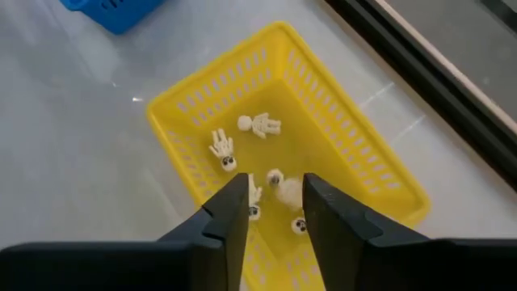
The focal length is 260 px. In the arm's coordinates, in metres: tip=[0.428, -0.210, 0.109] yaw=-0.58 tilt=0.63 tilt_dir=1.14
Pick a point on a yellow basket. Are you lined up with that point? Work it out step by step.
Yellow basket: at (270, 78)
Going straight down, the gripper lands at: (284, 200)
Gap right in the picture: about -0.009 m
Gap up in the picture: about 0.097 m
Picture right, in the arm's axes = (cos(yaw), sin(yaw)) = (cos(-0.58), sin(-0.58)) = (0.836, -0.548)
Picture up, in the arm's axes = (-sin(yaw), cos(yaw)) = (0.548, 0.836)
Move = gap right * picture right + gap up * picture up = -0.009 * (0.836, -0.548) + 0.097 * (0.548, 0.836) = (0.046, 0.086) m
Target = tip + move = (0.428, -0.210) + (0.046, 0.086) = (0.474, -0.124) m
Length of the move = sqrt(0.046^2 + 0.086^2) = 0.098 m
Lined up (within 0.02 m)? 0.098 >= 0.02, so no
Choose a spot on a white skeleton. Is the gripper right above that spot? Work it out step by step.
White skeleton: at (264, 125)
Going straight down, the gripper lands at: (284, 200)
Gap right in the picture: about -0.015 m
Gap up in the picture: about 0.057 m
Picture right, in the arm's axes = (cos(yaw), sin(yaw)) = (cos(-0.58), sin(-0.58)) = (0.836, -0.548)
Picture up, in the arm's axes = (-sin(yaw), cos(yaw)) = (0.548, 0.836)
Move = gap right * picture right + gap up * picture up = -0.015 * (0.836, -0.548) + 0.057 * (0.548, 0.836) = (0.019, 0.056) m
Target = tip + move = (0.428, -0.210) + (0.019, 0.056) = (0.447, -0.154) m
Length of the move = sqrt(0.019^2 + 0.056^2) = 0.059 m
Lined up (within 0.02 m)? 0.059 >= 0.02, so no
